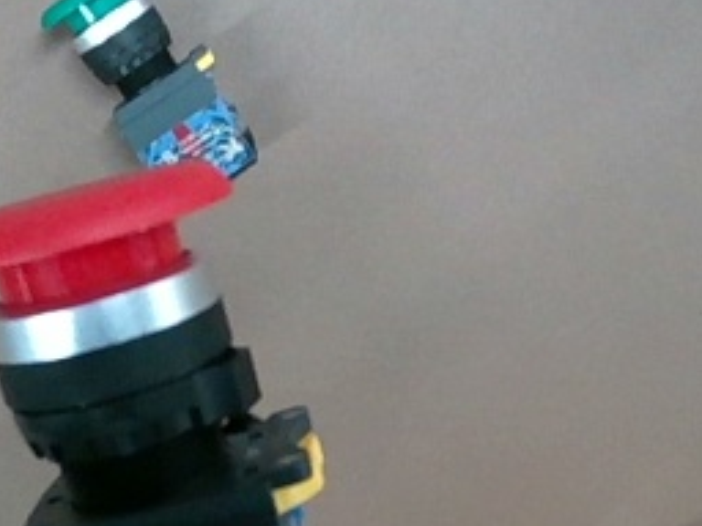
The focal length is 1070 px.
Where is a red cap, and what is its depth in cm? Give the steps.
Position in the image: (80, 245)
Edge pixels: (65, 190), (94, 298)
Apparent size = √((94 − 65)² + (298 − 190)²) = 112 px
Actual size ≈ 1.4 cm
Depth = focal length × actual size ÷ apparent size = 1070 × 1.4 ÷ 112 = 13.4 cm
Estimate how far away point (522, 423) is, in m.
0.407
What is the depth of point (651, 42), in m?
0.371
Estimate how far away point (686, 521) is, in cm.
42.1
